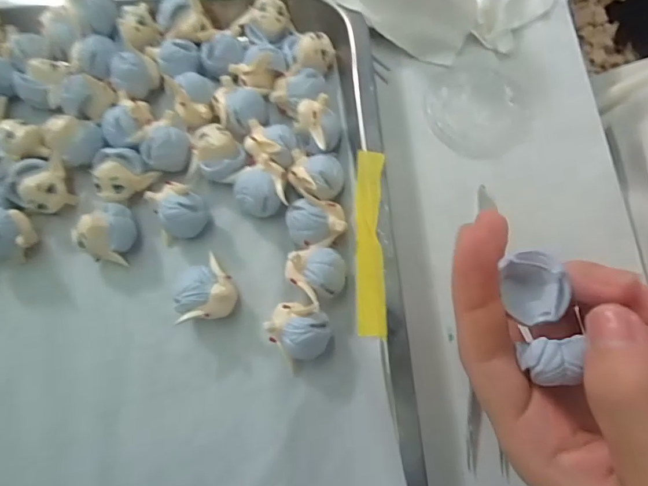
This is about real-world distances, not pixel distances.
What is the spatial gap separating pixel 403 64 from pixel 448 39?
30 mm

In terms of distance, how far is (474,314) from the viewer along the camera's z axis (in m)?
0.135

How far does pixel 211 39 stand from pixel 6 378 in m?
0.197

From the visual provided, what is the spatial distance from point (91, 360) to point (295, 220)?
117mm

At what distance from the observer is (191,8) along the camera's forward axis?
242mm

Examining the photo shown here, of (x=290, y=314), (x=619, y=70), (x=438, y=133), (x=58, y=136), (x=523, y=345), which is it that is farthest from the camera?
(x=619, y=70)

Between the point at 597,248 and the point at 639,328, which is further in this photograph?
the point at 597,248

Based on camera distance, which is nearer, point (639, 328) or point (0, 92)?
point (639, 328)

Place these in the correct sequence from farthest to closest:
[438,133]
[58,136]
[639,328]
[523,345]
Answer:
[438,133]
[58,136]
[523,345]
[639,328]

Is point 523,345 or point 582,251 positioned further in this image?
point 582,251

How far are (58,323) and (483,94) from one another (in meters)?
0.257

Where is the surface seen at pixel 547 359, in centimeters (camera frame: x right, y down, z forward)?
(6.8, 3.5, 13.2)

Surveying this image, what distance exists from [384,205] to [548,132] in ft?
0.374

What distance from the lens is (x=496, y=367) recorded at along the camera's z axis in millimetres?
137

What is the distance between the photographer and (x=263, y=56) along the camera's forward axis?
231 millimetres

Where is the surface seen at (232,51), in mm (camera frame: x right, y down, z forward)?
(-50, -104, 239)

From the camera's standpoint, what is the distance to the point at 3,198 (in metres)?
0.214

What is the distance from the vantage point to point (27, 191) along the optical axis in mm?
210

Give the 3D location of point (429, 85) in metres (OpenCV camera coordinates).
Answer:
(0.062, -0.092, 0.257)

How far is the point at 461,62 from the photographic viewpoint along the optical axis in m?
0.260

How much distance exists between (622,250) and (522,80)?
0.112 m

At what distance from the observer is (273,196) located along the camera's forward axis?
21.3 centimetres

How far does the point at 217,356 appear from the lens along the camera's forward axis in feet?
0.680
